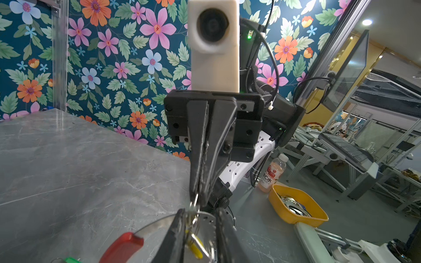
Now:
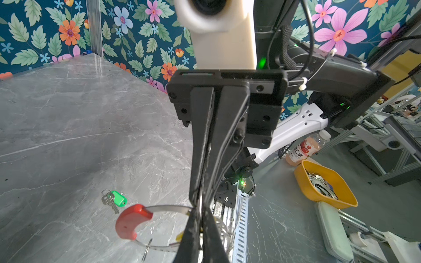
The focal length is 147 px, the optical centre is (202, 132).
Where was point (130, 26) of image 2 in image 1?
[98, 83]
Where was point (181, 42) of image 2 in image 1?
[148, 93]
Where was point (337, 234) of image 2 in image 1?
[320, 253]
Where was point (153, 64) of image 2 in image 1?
[121, 113]
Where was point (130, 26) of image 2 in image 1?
[97, 82]
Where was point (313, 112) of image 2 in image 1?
[263, 137]
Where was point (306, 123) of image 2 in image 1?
[261, 147]
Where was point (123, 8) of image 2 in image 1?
[92, 69]
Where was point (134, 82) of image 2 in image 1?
[100, 132]
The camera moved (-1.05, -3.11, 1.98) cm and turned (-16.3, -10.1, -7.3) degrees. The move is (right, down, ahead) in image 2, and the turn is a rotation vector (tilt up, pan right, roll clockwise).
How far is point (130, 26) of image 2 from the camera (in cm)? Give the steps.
In image 1: (97, 82)
Lens distortion: small, but non-square pixels can throw off triangulation
Estimated depth ≈ 62.6 cm
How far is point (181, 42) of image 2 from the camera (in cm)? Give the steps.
In image 1: (148, 93)
Lens distortion: small, but non-square pixels can throw off triangulation
Estimated depth ≈ 61.1 cm
